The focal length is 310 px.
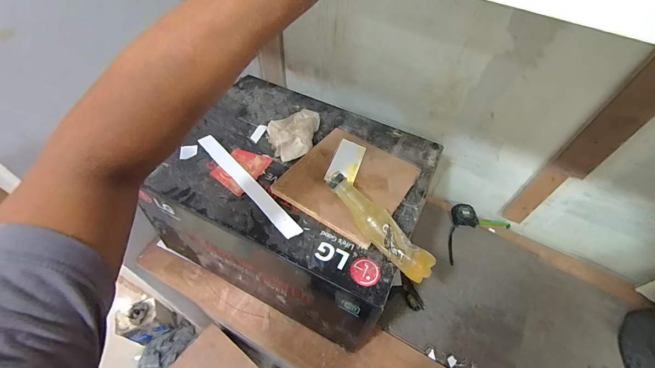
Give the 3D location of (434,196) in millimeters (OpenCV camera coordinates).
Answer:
(339, 39, 990)

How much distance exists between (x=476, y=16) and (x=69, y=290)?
2.417 feet

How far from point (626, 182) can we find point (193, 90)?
0.87m

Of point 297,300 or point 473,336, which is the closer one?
point 297,300

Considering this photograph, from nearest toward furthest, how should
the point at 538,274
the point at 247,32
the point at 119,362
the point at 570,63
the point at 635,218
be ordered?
1. the point at 247,32
2. the point at 570,63
3. the point at 635,218
4. the point at 538,274
5. the point at 119,362

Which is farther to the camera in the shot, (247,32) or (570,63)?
(570,63)

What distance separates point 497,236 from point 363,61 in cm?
61.2

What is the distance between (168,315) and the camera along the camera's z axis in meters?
1.43

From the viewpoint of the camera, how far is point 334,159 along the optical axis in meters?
0.64

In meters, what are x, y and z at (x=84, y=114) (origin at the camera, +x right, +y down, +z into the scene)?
(-0.192, -0.055, 0.247)

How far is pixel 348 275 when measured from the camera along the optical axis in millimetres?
498

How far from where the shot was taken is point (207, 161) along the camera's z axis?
0.64 meters

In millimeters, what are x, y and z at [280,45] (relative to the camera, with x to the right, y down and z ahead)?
(-128, -374, 845)

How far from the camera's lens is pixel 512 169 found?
2.657 feet

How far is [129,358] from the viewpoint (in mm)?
1349

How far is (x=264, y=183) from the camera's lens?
60.9cm

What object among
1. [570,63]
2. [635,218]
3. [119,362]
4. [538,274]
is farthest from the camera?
[119,362]

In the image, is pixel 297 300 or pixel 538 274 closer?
pixel 297 300

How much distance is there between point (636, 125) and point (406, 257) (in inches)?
20.31

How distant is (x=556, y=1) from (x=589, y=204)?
2.399 ft

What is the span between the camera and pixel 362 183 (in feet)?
1.98

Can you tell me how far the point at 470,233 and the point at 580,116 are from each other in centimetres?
38.8

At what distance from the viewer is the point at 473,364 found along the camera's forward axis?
708mm
